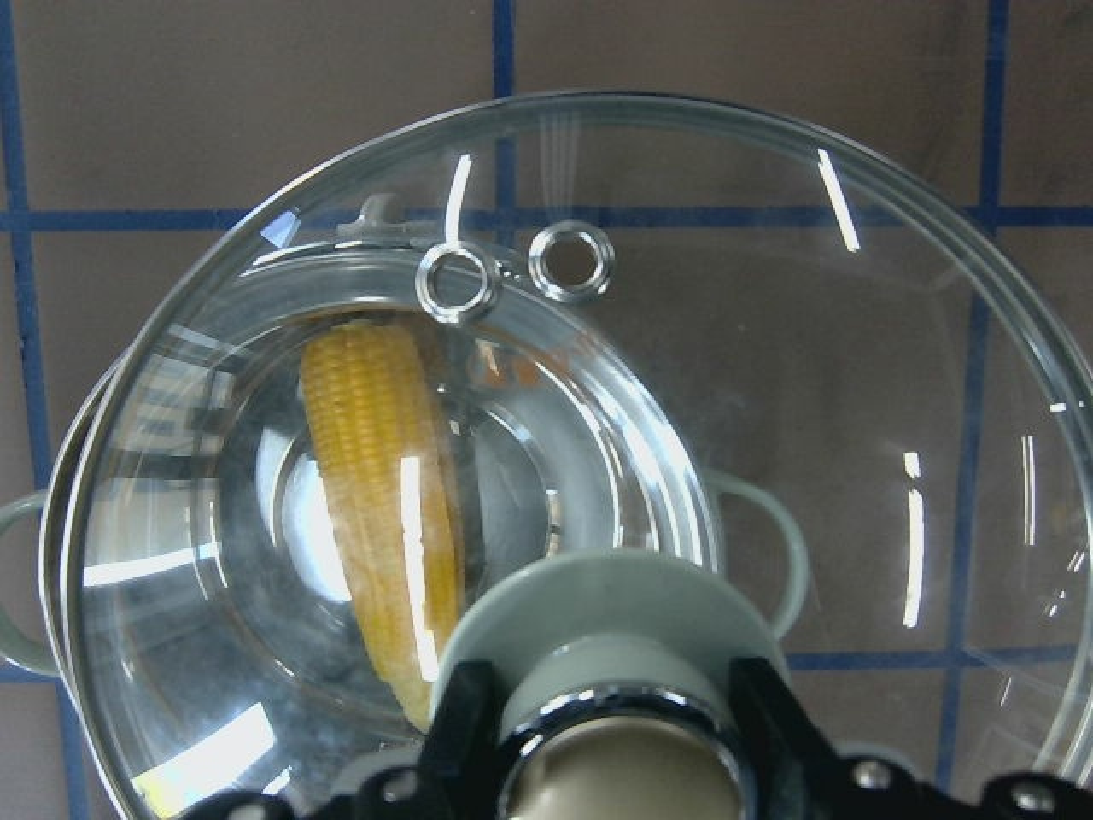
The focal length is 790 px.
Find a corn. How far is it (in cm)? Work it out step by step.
Location: (373, 414)
Endpoints: (336, 537), (456, 511)
Span in pixels = √((456 - 336)² + (537 - 511)²) = 123 px
Actual span ≈ 4.3 cm
Distance from the camera = focal length · actual span / span in pixels = 790 · 4.3 / 123 = 27.6 cm
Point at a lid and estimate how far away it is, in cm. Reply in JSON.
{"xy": [381, 349], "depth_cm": 25.0}
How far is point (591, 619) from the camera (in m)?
0.145
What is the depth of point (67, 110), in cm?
38.1
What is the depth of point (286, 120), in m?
0.385
